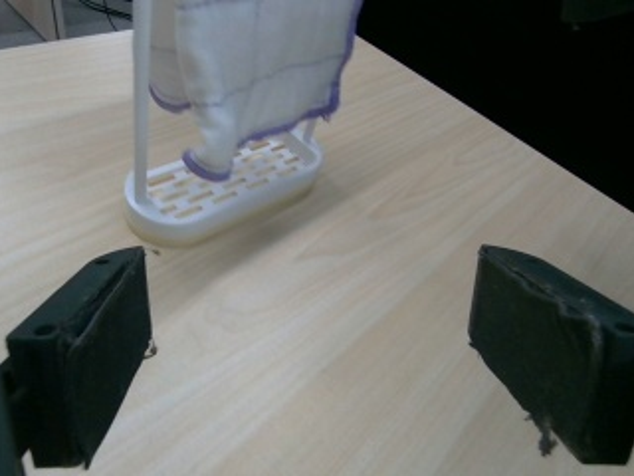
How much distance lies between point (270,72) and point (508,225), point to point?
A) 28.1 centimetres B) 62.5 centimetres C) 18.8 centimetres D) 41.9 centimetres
A
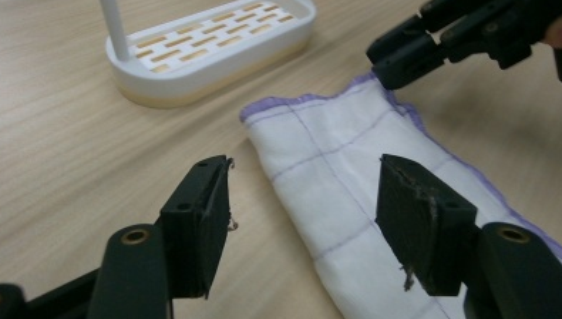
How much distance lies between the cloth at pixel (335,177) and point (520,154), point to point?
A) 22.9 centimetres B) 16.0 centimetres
B
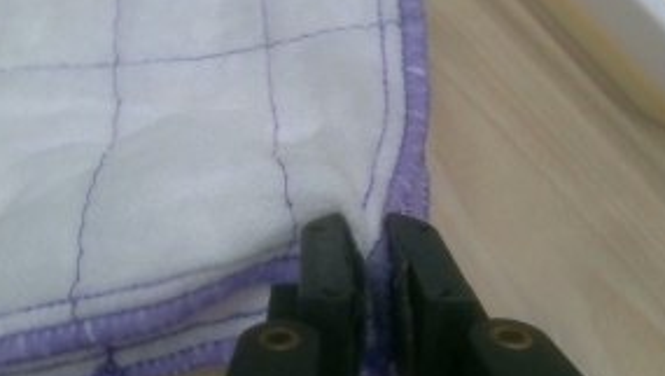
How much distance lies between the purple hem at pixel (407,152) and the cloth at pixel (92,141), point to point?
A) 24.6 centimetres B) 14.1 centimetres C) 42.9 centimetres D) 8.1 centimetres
D
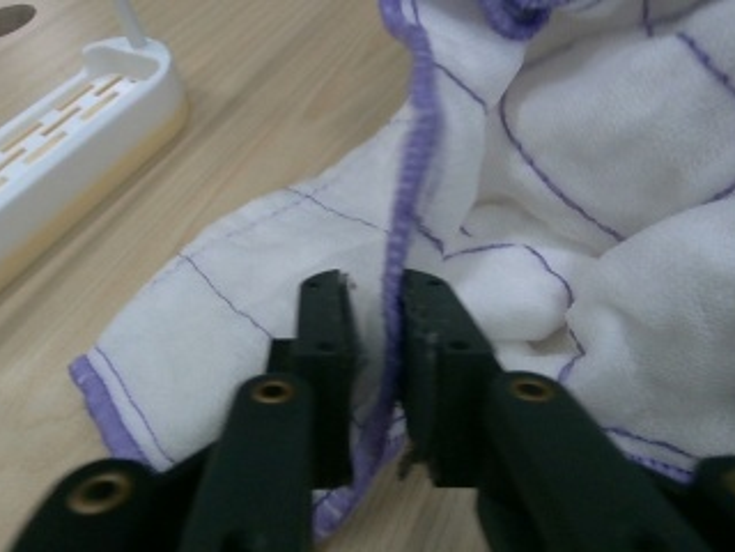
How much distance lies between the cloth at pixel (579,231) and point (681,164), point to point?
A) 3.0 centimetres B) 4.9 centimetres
A
